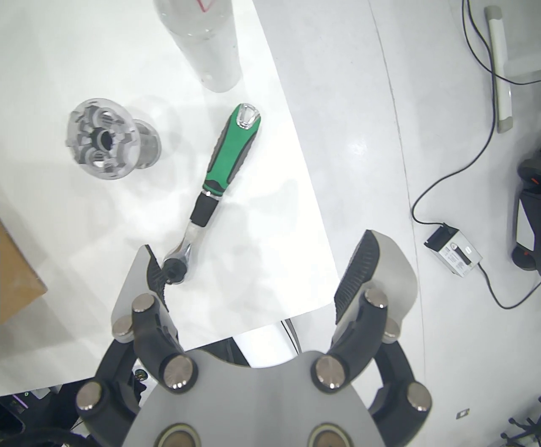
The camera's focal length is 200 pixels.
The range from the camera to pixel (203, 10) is 9 cm.
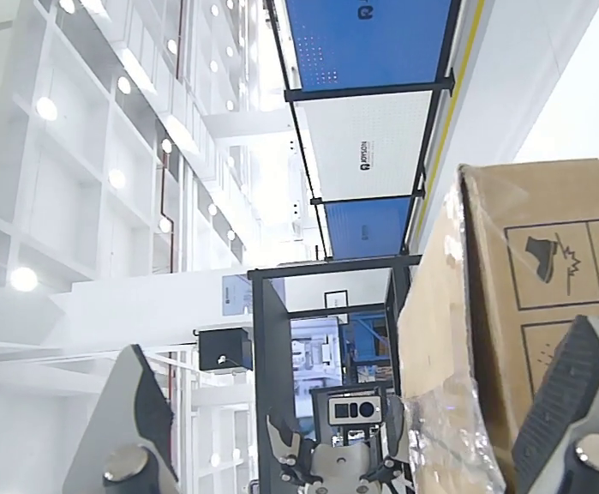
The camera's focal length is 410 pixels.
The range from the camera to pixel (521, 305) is 13 cm.
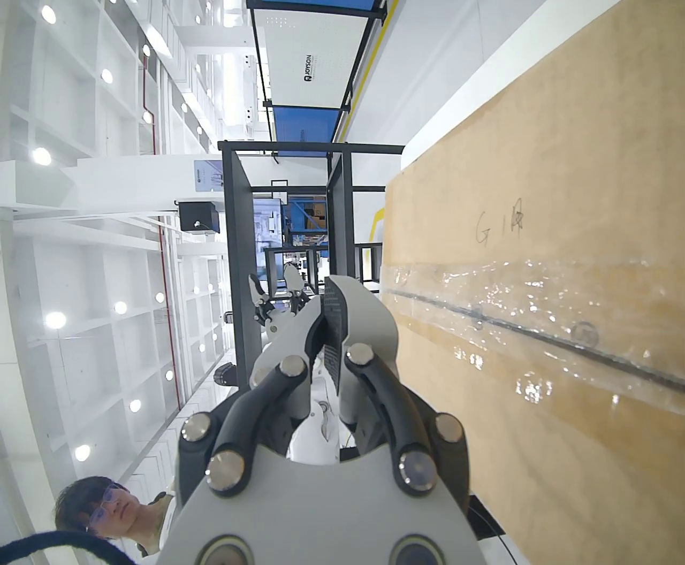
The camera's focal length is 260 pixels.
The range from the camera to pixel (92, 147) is 320 cm.
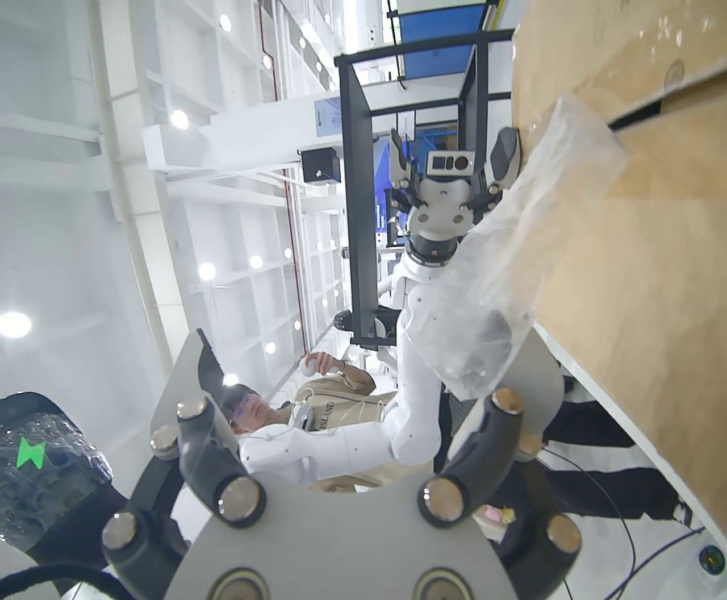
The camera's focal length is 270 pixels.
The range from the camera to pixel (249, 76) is 405 cm.
